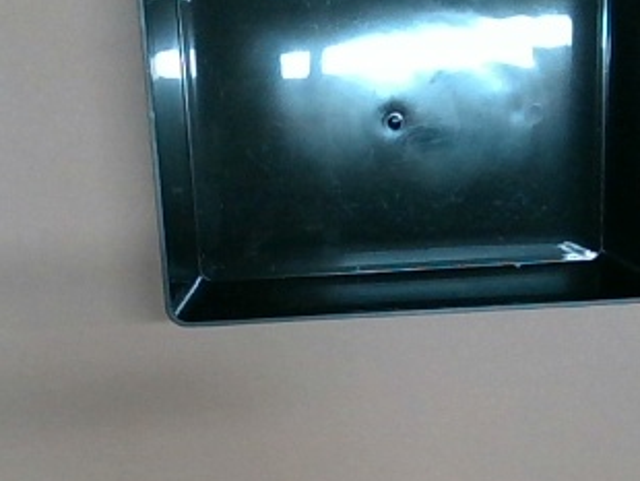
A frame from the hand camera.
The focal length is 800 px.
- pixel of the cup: no cup in view
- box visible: yes
